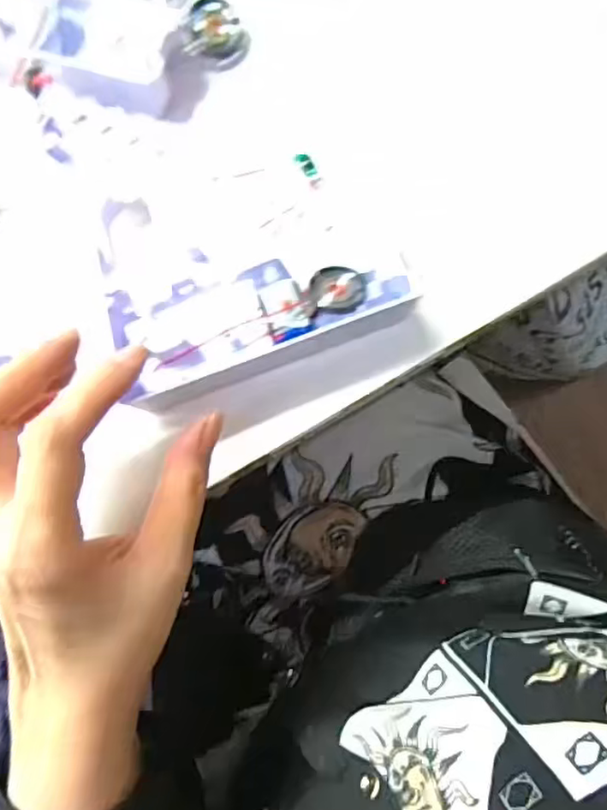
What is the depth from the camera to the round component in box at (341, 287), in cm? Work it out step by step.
Edges: (308, 290), (367, 290)
Real size parallel to the image plane: about 2.5 cm
Apparent size = 367 - 308 = 59 px
Focal length: about 590 px
Depth = focal length * real size / apparent size = 590 * 2.5 / 59 = 25.0 cm
